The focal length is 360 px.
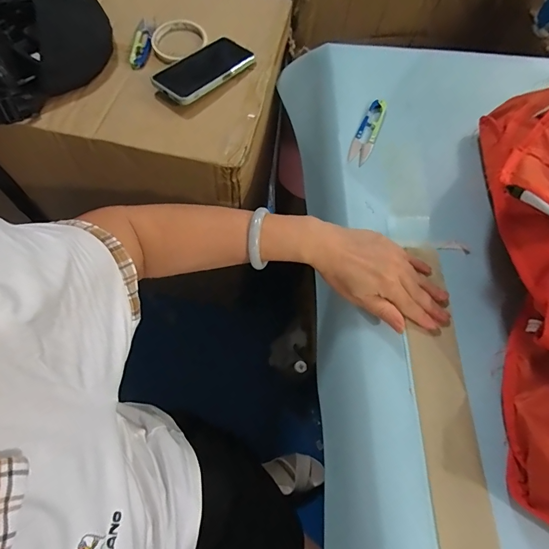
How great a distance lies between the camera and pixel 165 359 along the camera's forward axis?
0.938 meters

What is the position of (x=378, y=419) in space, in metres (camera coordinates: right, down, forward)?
(0.107, 0.150, 0.368)

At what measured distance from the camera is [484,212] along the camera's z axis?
1.501 ft

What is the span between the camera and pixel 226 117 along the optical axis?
1.748 feet

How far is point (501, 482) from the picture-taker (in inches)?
13.60

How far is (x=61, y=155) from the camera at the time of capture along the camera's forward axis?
0.517m

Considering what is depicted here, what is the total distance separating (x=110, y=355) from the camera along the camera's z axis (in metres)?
0.268

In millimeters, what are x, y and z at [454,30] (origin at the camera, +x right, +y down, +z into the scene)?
(450, -608, 889)

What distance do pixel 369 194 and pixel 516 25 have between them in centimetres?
68.9

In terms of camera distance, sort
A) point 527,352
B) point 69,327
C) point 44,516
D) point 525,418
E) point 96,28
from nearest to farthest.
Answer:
point 44,516 < point 69,327 < point 525,418 < point 527,352 < point 96,28

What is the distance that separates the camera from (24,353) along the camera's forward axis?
0.183 metres

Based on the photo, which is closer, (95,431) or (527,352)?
(95,431)

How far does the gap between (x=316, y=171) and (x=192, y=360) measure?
0.643 m

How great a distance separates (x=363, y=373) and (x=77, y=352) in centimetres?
27.9

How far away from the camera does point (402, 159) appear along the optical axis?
1.592 feet

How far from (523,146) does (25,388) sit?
0.464 meters

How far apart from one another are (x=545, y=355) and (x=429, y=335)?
10.9 cm

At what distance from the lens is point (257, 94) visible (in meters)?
0.561

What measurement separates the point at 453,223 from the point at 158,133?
42.4 cm

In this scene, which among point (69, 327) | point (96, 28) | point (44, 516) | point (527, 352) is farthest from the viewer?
point (96, 28)

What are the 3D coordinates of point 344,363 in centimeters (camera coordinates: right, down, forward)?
(8.1, 10.3, 41.0)

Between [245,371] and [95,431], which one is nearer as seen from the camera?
[95,431]

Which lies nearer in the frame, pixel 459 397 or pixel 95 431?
pixel 95 431
